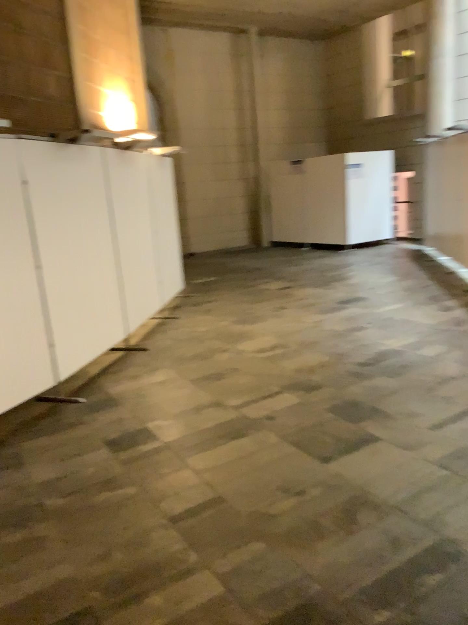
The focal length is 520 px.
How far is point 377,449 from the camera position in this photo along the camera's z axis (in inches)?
117

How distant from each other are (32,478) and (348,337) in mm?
3086

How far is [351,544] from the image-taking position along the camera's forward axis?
223 centimetres

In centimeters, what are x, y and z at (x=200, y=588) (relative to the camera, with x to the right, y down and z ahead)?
(-14, 108, 204)

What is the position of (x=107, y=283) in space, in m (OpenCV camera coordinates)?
(-1.17, -0.25, 4.78)

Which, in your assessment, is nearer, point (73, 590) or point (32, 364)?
point (73, 590)

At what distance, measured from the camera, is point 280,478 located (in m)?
2.76

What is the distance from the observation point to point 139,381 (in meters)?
4.31

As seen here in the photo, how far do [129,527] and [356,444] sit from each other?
136cm

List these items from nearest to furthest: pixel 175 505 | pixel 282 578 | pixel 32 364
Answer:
1. pixel 282 578
2. pixel 175 505
3. pixel 32 364

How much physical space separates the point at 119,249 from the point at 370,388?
266cm

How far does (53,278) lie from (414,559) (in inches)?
121

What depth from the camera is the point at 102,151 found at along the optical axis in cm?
467

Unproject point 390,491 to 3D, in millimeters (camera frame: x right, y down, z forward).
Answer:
(766, 888, 2580)

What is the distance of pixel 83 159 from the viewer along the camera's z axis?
4367mm

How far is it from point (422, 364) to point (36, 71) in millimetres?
3917

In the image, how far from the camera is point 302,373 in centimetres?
420

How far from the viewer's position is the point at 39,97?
14.1 feet

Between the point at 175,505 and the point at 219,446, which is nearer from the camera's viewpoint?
the point at 175,505

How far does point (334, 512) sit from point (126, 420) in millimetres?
1692

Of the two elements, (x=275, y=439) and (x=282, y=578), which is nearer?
(x=282, y=578)

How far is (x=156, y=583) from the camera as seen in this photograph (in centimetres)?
209

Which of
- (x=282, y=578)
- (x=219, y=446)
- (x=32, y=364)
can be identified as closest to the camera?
(x=282, y=578)
